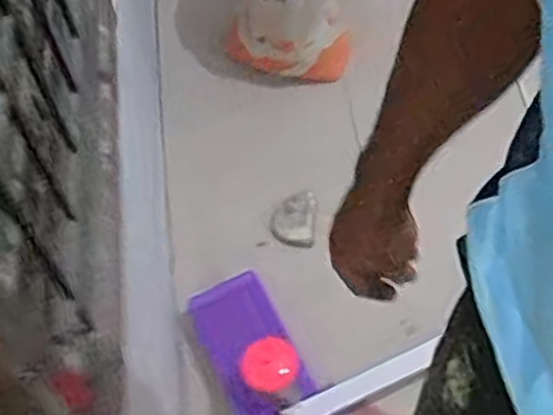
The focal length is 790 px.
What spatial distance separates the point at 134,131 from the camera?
1.71m

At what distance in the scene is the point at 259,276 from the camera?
1380 millimetres

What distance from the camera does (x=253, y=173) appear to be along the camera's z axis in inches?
68.23

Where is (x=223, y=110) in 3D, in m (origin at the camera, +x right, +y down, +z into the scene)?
(-0.121, -0.222, 1.786)

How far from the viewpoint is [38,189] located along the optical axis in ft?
2.77

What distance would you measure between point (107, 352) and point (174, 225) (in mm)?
817

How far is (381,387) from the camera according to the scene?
1234 mm

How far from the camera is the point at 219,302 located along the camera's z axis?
4.397 feet

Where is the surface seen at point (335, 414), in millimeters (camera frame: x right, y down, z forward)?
(91, 312, 1229)

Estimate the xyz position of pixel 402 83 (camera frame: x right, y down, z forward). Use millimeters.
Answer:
(94, -92, 578)

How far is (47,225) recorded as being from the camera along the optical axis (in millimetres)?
853

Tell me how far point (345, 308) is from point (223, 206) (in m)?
0.45

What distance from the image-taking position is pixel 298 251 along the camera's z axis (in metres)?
1.41

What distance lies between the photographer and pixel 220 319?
1.33 metres

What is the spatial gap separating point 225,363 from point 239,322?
7.2 cm
